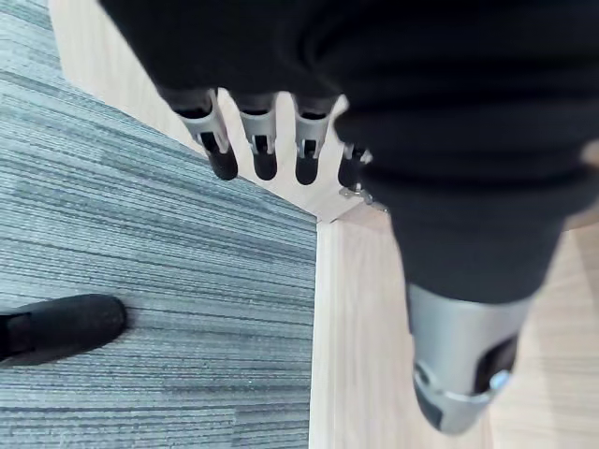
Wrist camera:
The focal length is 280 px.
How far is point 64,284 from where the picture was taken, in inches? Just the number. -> 13.5
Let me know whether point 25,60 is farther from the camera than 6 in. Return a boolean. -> true
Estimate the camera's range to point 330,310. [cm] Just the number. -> 45.1
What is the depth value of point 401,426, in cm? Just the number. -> 42.1
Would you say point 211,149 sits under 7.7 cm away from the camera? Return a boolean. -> false
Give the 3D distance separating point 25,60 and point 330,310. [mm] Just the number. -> 580
